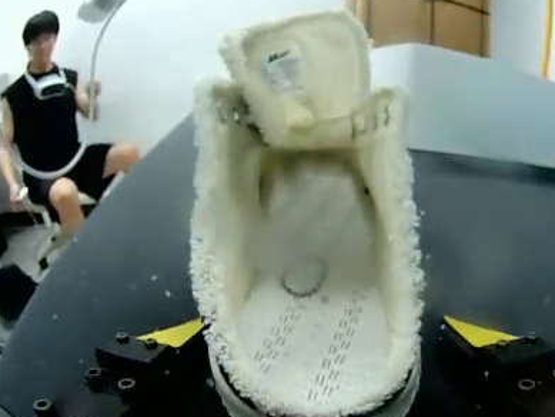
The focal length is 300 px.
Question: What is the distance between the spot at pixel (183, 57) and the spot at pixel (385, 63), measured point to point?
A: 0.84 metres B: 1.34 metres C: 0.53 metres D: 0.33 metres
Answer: B: 1.34 metres

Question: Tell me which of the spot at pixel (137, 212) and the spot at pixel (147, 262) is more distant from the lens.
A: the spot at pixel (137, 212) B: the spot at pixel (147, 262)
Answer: A: the spot at pixel (137, 212)

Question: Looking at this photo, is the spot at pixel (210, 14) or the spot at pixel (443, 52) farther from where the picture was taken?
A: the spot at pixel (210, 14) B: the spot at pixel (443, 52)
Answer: A: the spot at pixel (210, 14)

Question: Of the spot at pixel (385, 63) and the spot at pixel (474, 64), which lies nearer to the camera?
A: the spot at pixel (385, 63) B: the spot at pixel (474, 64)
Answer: B: the spot at pixel (474, 64)

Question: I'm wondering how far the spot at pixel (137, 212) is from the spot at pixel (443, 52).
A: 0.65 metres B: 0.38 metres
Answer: B: 0.38 metres

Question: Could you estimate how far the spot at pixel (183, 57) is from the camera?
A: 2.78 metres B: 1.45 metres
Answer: B: 1.45 metres

